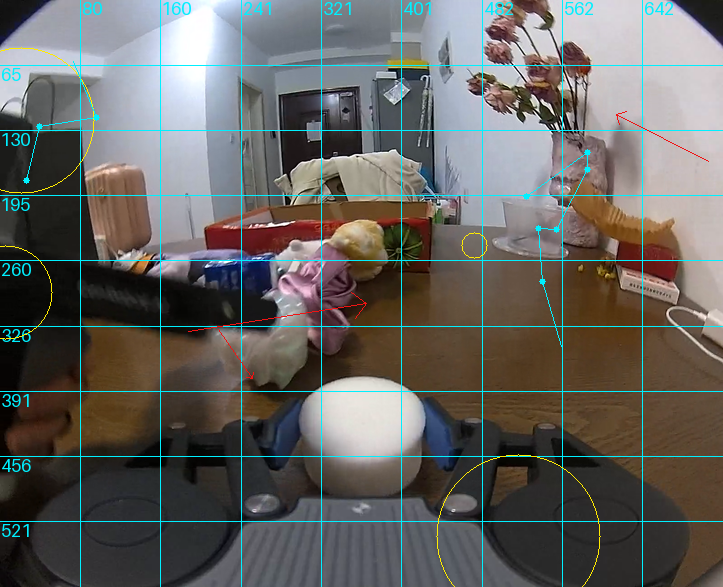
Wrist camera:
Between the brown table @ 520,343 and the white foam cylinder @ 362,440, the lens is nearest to the white foam cylinder.
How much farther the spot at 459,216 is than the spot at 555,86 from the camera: 159.0cm.
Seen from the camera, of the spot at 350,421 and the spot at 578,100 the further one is the spot at 578,100.
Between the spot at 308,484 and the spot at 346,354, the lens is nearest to the spot at 308,484.
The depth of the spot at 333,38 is 303.3cm.
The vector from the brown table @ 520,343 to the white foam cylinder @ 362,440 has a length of 19.6cm.
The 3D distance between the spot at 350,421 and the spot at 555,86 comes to 68.2cm.
